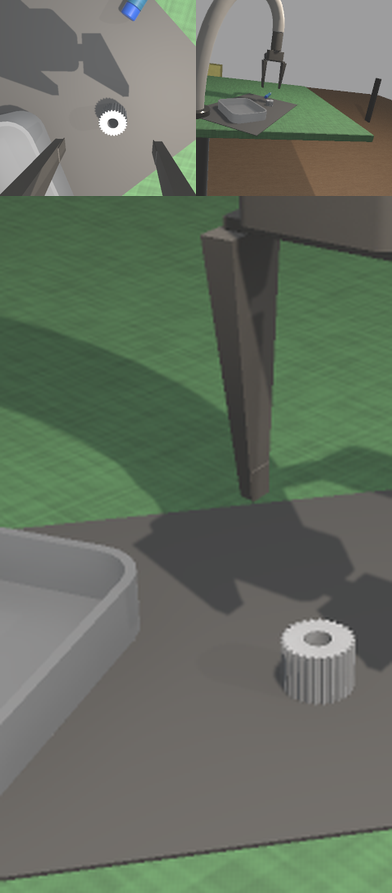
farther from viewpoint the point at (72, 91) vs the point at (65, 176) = point at (65, 176)
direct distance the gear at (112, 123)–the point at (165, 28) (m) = 0.120
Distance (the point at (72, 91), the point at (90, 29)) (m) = 0.074
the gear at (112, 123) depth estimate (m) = 0.206
